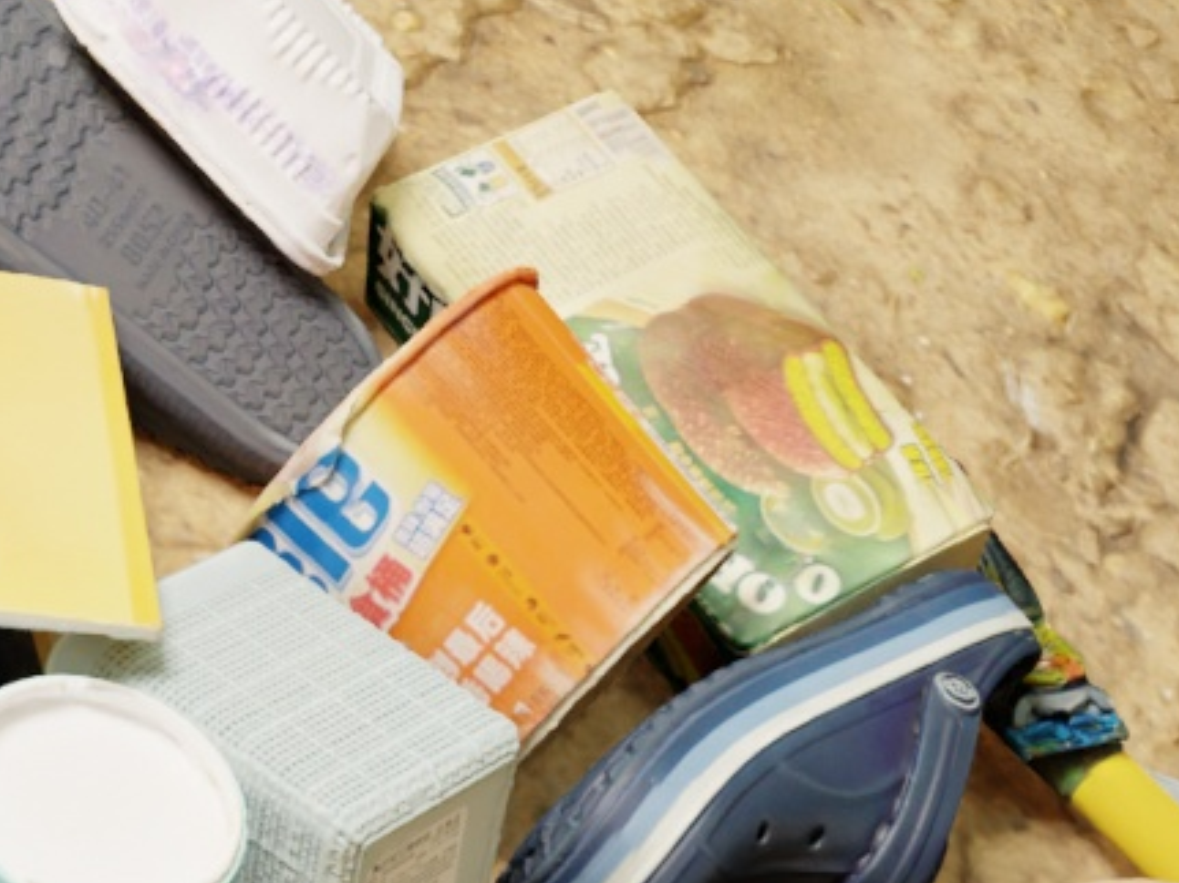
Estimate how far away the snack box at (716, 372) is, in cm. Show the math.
Opposite edges: (446, 158), (860, 599)
Actual span across the line of sight: about 22.2 cm
Span in the image = sqrt((860 - 446)^2 + (599 - 158)^2) = 605 px
Focal length: about 2510 px
Distance = focal length * actual span / span in the image = 2510 * 22.2 / 605 = 92.1 cm
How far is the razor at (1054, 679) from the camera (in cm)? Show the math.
Opposite edges: (985, 537), (1124, 745)
Actual span across the line of sight: about 9.1 cm
Span in the image = sqrt((1124 - 985)^2 + (745 - 537)^2) = 250 px
Distance = focal length * actual span / span in the image = 2510 * 9.1 / 250 = 91.4 cm
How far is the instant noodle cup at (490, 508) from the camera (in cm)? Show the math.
Opposite edges: (250, 541), (527, 268)
Actual span across the line of sight: about 12.5 cm
Span in the image = sqrt((527 - 250)^2 + (541 - 268)^2) = 389 px
Distance = focal length * actual span / span in the image = 2510 * 12.5 / 389 = 80.7 cm
